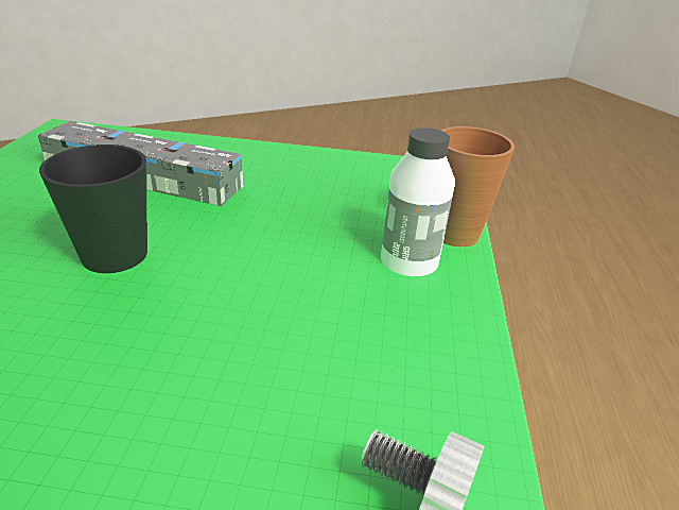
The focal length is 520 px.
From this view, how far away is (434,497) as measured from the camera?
228mm

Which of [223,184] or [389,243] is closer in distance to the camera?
[389,243]

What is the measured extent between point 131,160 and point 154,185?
107mm

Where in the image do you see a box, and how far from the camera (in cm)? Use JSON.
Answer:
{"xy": [163, 160], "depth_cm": 49.8}

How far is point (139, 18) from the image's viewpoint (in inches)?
97.70

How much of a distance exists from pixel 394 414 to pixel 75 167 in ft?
1.000

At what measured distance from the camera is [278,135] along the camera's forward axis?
2733 mm

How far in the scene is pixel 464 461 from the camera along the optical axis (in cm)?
23.5

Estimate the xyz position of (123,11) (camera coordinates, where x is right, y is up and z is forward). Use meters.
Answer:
(-1.010, 1.139, 2.435)

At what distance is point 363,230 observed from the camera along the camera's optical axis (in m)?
0.485

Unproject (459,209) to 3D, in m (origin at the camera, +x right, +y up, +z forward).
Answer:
(0.103, 0.039, 0.445)

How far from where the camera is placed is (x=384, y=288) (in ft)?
1.357

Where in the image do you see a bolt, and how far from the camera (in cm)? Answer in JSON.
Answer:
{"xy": [419, 468], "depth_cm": 24.9}

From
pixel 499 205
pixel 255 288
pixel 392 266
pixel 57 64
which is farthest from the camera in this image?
pixel 57 64

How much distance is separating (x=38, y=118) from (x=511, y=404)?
278.0 centimetres

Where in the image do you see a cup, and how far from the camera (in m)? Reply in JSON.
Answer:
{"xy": [101, 207], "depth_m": 0.369}

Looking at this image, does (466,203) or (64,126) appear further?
(64,126)

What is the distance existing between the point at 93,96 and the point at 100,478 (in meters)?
2.695

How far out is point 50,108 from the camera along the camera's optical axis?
2506mm

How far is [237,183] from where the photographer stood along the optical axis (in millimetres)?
526
